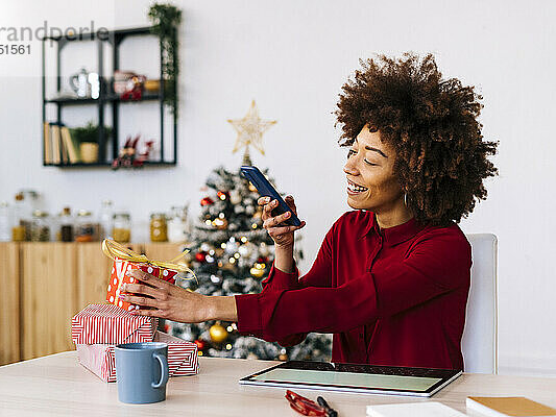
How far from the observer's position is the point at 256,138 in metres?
3.99

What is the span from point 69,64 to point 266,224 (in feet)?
10.1

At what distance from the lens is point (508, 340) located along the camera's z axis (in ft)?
11.7

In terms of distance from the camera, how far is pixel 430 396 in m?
1.18

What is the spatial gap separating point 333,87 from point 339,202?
1.97 ft

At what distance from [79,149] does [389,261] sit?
2919 mm

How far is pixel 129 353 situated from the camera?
1.14m

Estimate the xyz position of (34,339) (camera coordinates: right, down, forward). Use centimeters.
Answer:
(-135, 73, 410)

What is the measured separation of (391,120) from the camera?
5.60 ft

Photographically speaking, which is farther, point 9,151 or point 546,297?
point 9,151

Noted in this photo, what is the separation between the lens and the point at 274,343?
313 cm

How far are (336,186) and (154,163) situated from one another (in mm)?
1009

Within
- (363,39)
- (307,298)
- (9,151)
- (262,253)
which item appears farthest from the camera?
(9,151)

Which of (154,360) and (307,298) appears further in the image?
(307,298)

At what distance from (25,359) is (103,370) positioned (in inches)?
117

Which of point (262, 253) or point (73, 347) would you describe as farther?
point (73, 347)

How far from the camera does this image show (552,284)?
11.4 ft

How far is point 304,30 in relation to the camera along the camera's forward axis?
12.8ft

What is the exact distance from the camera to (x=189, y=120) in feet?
13.5

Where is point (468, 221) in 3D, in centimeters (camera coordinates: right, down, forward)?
(94, 6, 364)

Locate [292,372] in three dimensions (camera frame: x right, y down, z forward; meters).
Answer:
(0.03, 0.30, 1.35)

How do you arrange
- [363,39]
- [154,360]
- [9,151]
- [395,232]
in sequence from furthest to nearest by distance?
[9,151]
[363,39]
[395,232]
[154,360]

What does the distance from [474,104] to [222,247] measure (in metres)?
1.70
